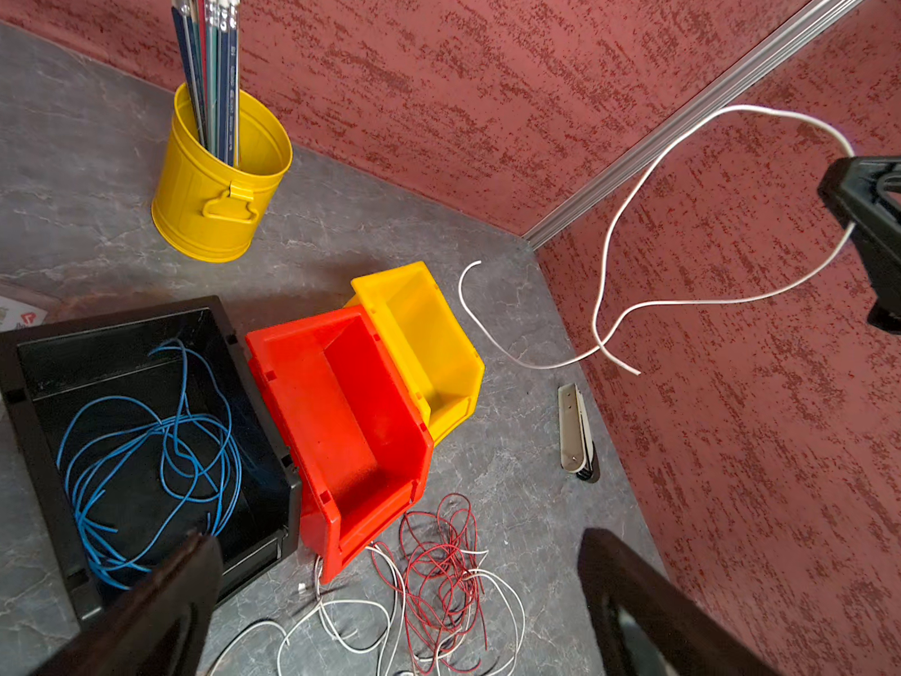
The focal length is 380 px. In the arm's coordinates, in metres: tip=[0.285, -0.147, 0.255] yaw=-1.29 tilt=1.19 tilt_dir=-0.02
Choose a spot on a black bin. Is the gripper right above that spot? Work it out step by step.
Black bin: at (3, 363)
Going straight down, the gripper lands at: (184, 597)
Offset right in the image: about -0.127 m
Offset up in the image: about 0.087 m
Image right, in the arm's axes = (cos(yaw), sin(yaw)) = (cos(-1.29), sin(-1.29)) = (0.277, -0.961)
Image up, in the arm's axes = (-sin(yaw), cos(yaw)) = (0.961, 0.277)
Move = offset right * image right + offset up * image up = -0.127 * (0.277, -0.961) + 0.087 * (0.961, 0.277) = (0.048, 0.146) m
Target = tip + move = (0.285, -0.147) + (0.048, 0.146) = (0.333, -0.001) m
Length of the move = sqrt(0.048^2 + 0.146^2) = 0.154 m
Lined up (within 0.02 m)? 0.154 >= 0.02, so no
